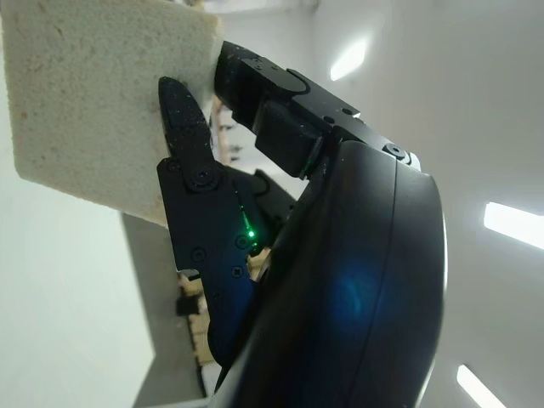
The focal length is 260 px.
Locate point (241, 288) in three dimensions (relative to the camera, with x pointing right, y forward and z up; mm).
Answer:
(-6, 69, -24)

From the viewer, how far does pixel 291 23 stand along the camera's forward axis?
3663 millimetres

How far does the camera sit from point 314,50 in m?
3.721

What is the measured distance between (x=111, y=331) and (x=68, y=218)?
22.2cm

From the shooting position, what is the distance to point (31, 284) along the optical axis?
0.982 feet

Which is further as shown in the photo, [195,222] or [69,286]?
[69,286]

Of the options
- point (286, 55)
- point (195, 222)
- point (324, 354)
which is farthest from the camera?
point (286, 55)

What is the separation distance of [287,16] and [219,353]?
449.3 cm

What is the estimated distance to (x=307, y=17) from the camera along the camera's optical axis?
367.4 centimetres

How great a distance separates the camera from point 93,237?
0.437m

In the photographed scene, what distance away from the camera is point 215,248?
73 mm

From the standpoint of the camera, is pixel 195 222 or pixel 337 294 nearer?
pixel 337 294

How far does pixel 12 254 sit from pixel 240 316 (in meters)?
0.349

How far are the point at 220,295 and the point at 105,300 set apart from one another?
0.491 meters

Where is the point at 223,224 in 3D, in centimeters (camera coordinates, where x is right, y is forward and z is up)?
(-1.2, 7.5, -0.7)

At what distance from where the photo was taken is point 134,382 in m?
0.505

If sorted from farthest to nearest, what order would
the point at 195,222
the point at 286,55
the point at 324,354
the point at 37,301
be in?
the point at 286,55
the point at 37,301
the point at 195,222
the point at 324,354

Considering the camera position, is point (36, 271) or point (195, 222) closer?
point (195, 222)

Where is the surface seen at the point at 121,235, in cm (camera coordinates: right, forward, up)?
(-29.6, 53.2, -7.6)

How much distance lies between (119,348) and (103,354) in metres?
0.053

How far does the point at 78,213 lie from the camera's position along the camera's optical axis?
15.93 inches

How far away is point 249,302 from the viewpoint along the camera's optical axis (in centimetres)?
6.8

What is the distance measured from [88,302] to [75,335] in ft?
0.175
